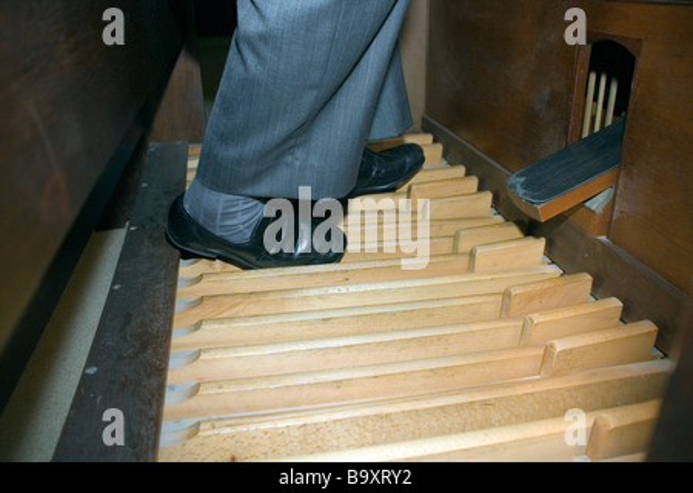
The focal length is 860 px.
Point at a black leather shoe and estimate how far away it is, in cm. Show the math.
Location: (248, 250)
Edges: (167, 233), (342, 254)
Span in the image = sqrt((342 - 167)^2 + (254 - 233)^2) = 176 px
Actual span ≈ 27.4 cm
Depth = focal length * actual span / span in the image = 860 * 27.4 / 176 = 133.9 cm
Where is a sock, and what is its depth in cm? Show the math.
Location: (224, 211)
Edges: (184, 196), (254, 225)
Span in the image = sqrt((254 - 184)^2 + (225 - 196)^2) = 76 px
Actual span ≈ 11.8 cm
Depth = focal length * actual span / span in the image = 860 * 11.8 / 76 = 133.5 cm
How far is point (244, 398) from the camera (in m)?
1.08
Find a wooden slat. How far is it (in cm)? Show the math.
Location: (410, 416)
Edges: (160, 453), (664, 379)
Span in the image = sqrt((664 - 160)^2 + (453 - 379)^2) = 509 px
Actual span ≈ 61.6 cm
Depth = focal length * actual span / span in the image = 860 * 61.6 / 509 = 104.1 cm
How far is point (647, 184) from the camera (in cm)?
120.4
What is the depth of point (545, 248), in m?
1.41
